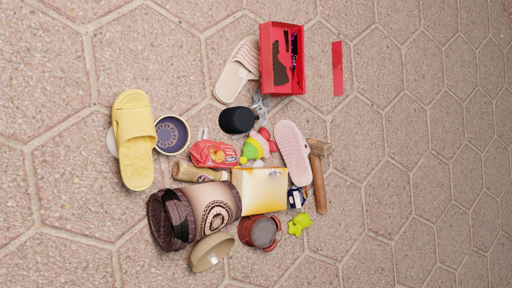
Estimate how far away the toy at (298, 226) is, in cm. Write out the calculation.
Edge pixels: (288, 233), (308, 214)
True size parallel to the image plane ≈ 10.0 cm
Size in the image = √((308 - 288)² + (233 - 214)²) = 28 px
Focal length ≈ 370 px
Depth = focal length × true size / size in the image = 370 × 10.0 / 28 = 132.1 cm
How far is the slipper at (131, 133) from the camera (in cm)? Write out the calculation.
Edge pixels: (126, 90), (143, 190)
True size parallel to the image plane ≈ 25.7 cm
Size in the image = √((143 - 126)² + (190 - 90)²) = 101 px
Depth = focal length × true size / size in the image = 370 × 25.7 / 101 = 94.1 cm
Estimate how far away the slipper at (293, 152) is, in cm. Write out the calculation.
Edge pixels: (282, 119), (309, 184)
True size parallel to the image plane ≈ 23.8 cm
Size in the image = √((309 - 282)² + (184 - 119)²) = 70 px
Depth = focal length × true size / size in the image = 370 × 23.8 / 70 = 125.8 cm
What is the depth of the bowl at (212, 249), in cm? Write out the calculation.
Edge pixels: (189, 264), (233, 236)
True size parallel to the image plane ≈ 15.6 cm
Size in the image = √((233 - 189)² + (264 - 236)²) = 52 px
Depth = focal length × true size / size in the image = 370 × 15.6 / 52 = 111.0 cm
